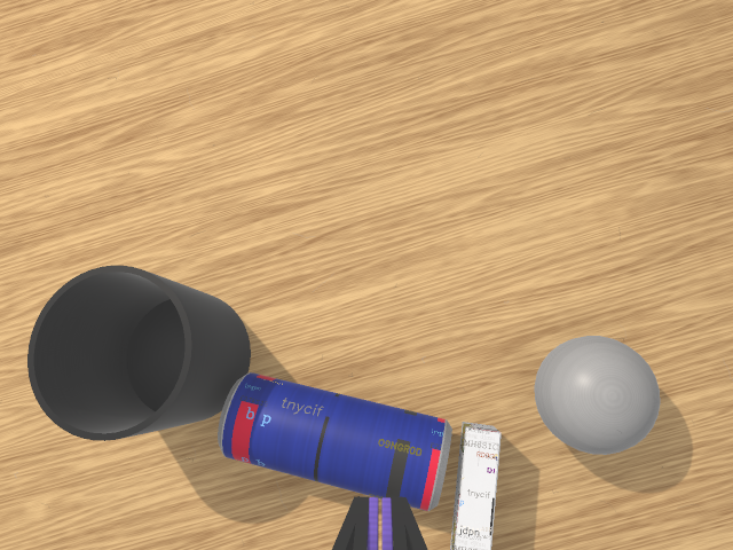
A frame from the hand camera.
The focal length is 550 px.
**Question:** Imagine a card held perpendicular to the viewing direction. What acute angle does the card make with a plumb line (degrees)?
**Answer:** 78

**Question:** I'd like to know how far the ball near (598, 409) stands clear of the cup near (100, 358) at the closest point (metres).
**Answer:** 0.18

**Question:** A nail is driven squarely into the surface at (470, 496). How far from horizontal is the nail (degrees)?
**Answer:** 90

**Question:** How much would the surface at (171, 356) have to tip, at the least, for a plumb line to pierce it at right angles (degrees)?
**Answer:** 0

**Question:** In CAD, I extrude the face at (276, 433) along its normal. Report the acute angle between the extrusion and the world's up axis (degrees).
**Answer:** 3

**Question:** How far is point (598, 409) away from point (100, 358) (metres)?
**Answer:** 0.30

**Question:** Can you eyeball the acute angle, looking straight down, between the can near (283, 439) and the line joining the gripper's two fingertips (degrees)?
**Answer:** 12

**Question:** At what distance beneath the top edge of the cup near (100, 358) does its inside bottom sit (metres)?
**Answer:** 0.09

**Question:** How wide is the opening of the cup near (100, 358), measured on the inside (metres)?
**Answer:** 0.08

